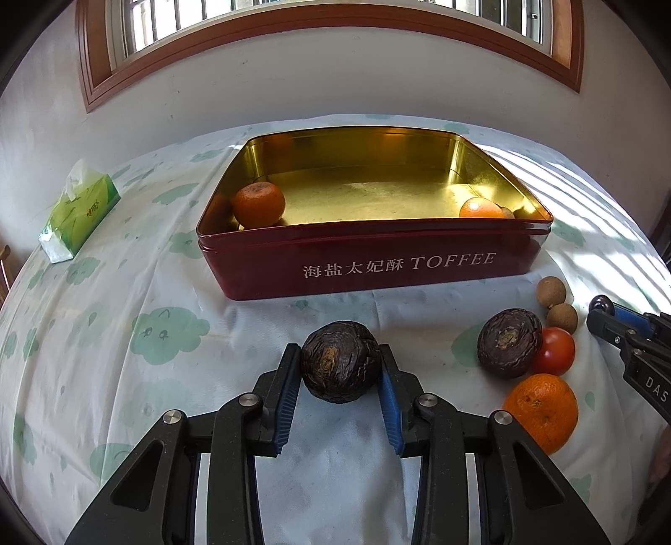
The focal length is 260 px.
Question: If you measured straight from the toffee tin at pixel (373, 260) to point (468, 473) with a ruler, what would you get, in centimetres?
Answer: 12.2 cm

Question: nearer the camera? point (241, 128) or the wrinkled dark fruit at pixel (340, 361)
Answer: The wrinkled dark fruit at pixel (340, 361)

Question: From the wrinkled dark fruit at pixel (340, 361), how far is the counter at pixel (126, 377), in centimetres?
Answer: 14.2 cm

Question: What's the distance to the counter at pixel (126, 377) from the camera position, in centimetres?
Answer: 11.7 cm

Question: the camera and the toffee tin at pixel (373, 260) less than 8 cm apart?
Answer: No

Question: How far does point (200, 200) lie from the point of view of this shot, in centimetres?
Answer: 24.6 cm

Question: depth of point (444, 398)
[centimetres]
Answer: 11.2 cm

